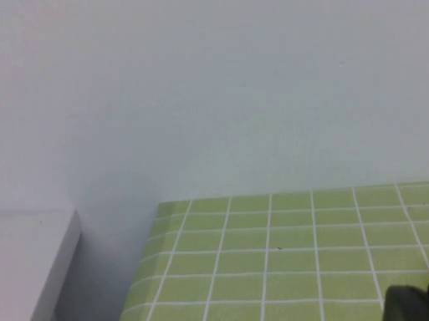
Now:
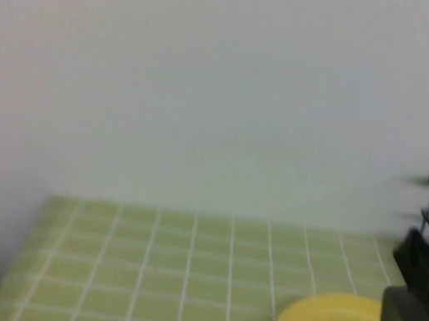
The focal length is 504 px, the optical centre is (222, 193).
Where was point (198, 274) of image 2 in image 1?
[329, 246]
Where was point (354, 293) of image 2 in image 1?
out of view
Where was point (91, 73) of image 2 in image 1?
[172, 62]
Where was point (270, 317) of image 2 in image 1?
[426, 274]
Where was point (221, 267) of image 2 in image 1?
[352, 235]
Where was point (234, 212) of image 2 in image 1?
[353, 180]
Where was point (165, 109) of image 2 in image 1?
[253, 80]
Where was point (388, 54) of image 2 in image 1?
out of view
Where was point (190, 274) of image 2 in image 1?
[320, 248]
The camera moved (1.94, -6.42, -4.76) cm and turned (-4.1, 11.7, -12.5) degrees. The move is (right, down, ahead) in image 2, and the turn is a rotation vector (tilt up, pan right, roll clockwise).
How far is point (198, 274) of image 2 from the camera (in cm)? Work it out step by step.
Match in image 1: (329, 246)
Lens distortion: small
With the camera's turn undone = (329, 246) rotated by (4.1, -11.7, 12.5) degrees = (215, 219)
Parallax in y = 219 - 274 = -55 px
Pixels from centre = 219 - 193 = 26 px
Depth = (focal length * move down - pixels from centre * move ahead) / parallax = (504 * (-6.42) - 26 * (-4.76)) / (-55) = (-3235.68 - (-123.76)) / (-55) = -3111.92 / (-55) = 56.6 cm
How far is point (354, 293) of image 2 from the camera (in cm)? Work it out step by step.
Match in image 1: out of view, so can't triangulate
Depth: about 58.8 cm
